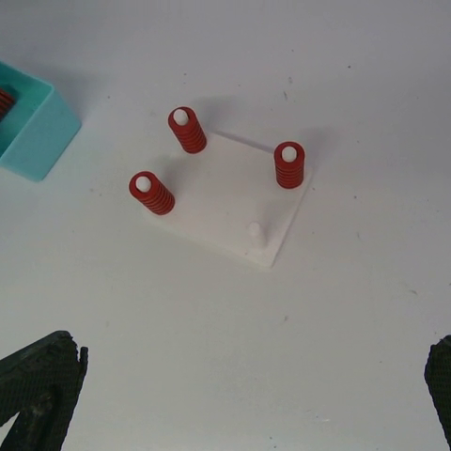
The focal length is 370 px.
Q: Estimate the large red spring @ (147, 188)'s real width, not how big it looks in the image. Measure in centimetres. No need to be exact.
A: Around 3 cm, I'd say.
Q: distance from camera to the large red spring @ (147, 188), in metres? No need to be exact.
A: Depth: 0.36 m.
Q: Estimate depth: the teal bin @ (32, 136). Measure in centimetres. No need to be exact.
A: Around 41 cm.
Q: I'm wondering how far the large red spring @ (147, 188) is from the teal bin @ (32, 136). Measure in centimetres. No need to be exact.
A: approx 16 cm
